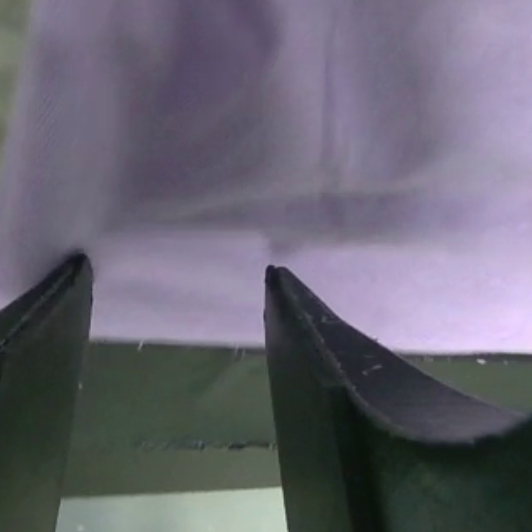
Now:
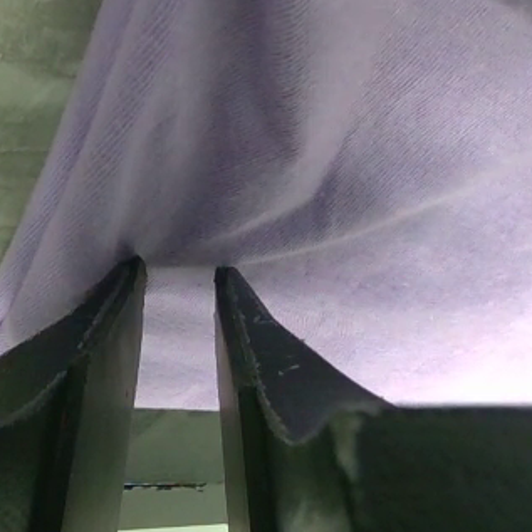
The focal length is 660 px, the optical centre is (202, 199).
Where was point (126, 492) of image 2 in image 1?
[199, 453]
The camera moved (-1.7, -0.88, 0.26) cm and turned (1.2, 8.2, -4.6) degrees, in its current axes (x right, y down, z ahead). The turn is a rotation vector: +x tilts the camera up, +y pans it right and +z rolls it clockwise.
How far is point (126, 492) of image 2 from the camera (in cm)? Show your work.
Same point in image 1: (199, 453)
Lens distortion: small
Corrected for the turn = (199, 453) rotated by (-1.2, -8.2, 4.6) degrees = (82, 468)
Parallax in x = 82 − 126 = -44 px
Pixels from centre = 82 − 202 = -120 px
Depth = (focal length × move right − pixels from centre × move ahead) / parallax = (660 × (-1.7) − (-120) × 0.26) / (-44) = (-1122 − (-31.2)) / (-44) = -1090.8 / (-44) = 24.8 cm
